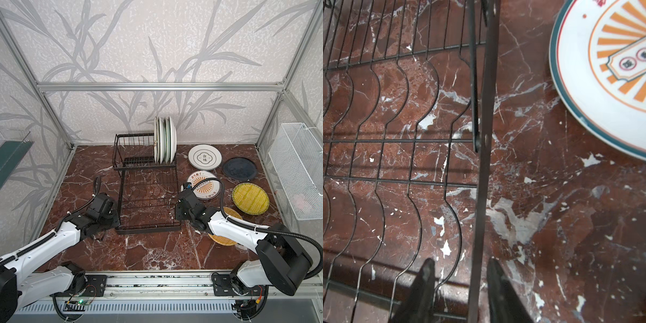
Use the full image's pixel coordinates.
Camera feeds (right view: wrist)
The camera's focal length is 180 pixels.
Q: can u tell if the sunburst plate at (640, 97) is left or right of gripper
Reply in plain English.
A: The sunburst plate at (640, 97) is positioned to the gripper's right.
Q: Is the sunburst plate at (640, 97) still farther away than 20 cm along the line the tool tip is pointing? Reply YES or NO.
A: NO.
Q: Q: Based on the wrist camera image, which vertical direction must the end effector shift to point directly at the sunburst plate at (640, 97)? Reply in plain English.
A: Per the wrist feed, pointing the jaws at the sunburst plate at (640, 97) needs a move up.
